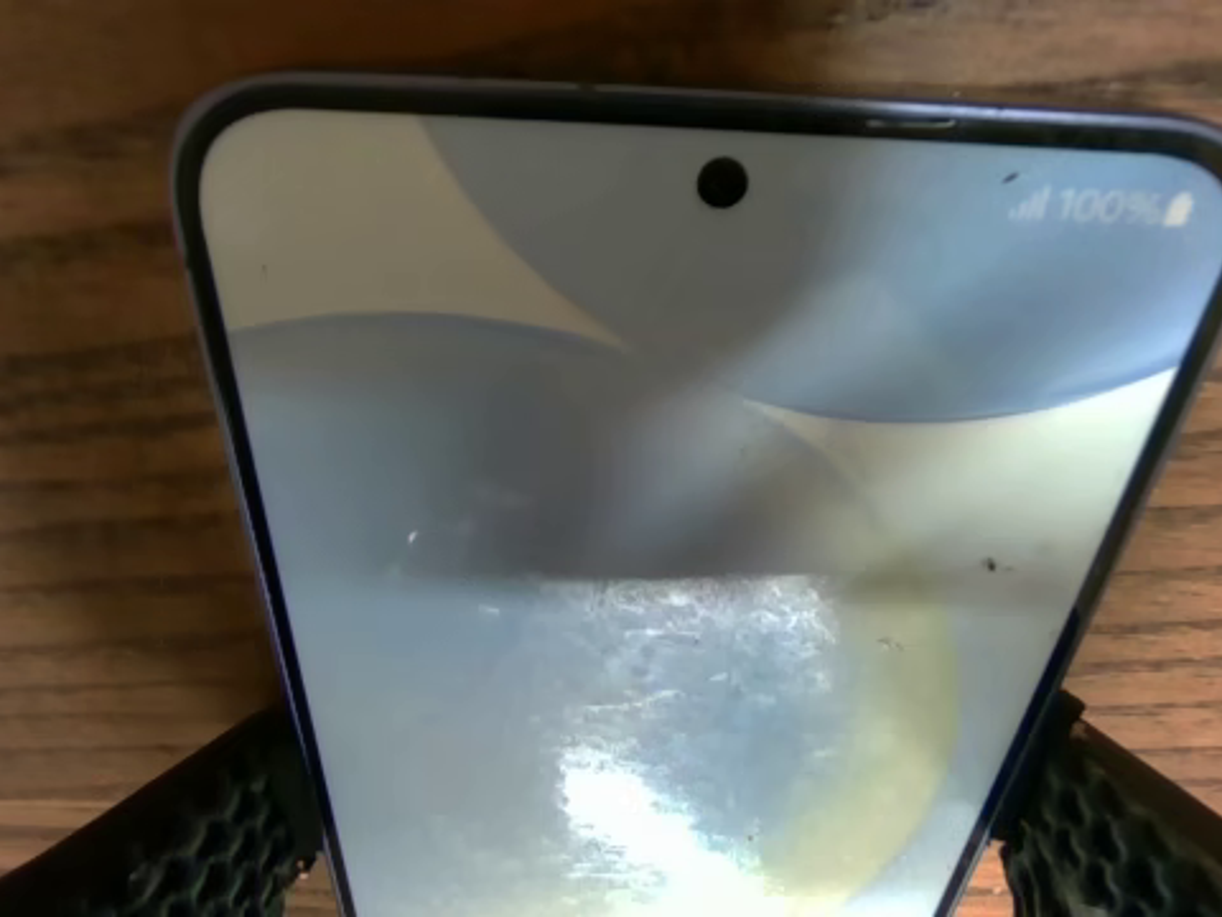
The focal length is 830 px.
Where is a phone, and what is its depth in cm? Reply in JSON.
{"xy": [709, 370], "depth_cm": 6.5}
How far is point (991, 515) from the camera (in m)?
0.071
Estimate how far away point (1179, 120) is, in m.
0.061
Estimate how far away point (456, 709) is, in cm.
8.3
